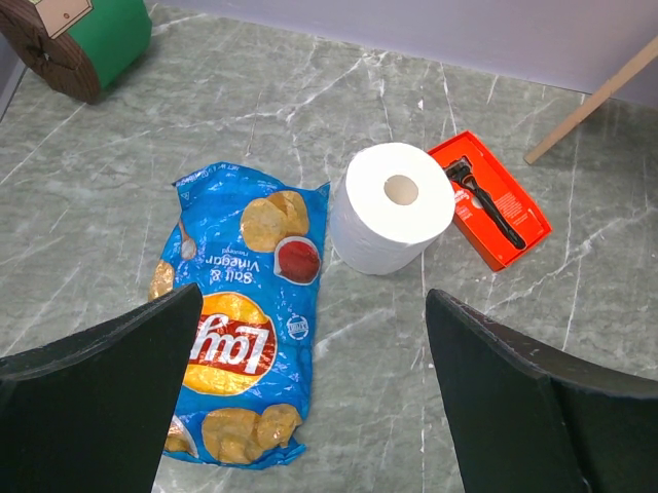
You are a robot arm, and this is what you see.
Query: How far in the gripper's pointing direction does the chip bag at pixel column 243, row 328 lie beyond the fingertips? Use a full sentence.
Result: Ignoring sideways offset, the chip bag at pixel column 243, row 328 is ahead of the fingertips along the tool axis by 103 mm.
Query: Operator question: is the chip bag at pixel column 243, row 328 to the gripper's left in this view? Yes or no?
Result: Yes.
